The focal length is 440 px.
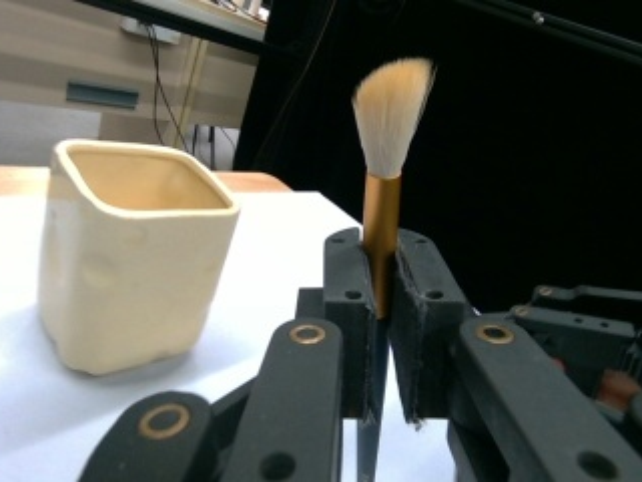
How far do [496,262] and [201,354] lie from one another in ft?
3.43

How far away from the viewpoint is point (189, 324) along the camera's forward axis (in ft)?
0.86

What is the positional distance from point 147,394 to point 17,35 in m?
1.32

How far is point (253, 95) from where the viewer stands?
1498 millimetres

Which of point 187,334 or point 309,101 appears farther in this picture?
point 309,101

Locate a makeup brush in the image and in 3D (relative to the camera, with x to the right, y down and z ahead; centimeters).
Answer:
(382,181), at (1.3, -1.3, 9.2)

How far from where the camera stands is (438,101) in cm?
124.7

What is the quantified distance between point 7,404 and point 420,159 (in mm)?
1223

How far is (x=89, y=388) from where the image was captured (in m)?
0.24

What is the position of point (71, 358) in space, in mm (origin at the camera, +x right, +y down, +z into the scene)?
(-132, 62, 232)

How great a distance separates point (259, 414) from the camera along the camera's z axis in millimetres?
54

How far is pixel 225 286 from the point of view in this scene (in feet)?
1.18

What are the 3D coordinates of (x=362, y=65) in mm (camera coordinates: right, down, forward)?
(135, -574, 1418)

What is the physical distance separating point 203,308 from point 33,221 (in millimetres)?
182

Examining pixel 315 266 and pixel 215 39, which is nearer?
pixel 315 266

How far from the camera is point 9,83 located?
1.21 meters

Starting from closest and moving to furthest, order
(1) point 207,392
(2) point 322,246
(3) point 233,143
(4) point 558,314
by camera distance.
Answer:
1. (4) point 558,314
2. (1) point 207,392
3. (2) point 322,246
4. (3) point 233,143

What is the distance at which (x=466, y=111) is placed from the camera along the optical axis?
46.87 inches
